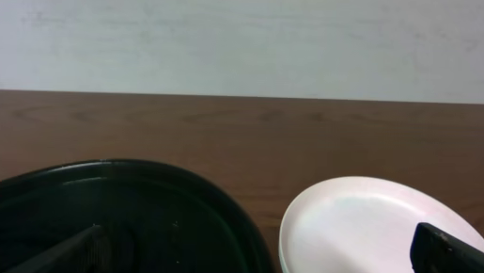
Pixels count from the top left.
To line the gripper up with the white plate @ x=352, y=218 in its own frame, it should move 10.3 cm right and 14.1 cm down.
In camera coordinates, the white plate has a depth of 32.5 cm.
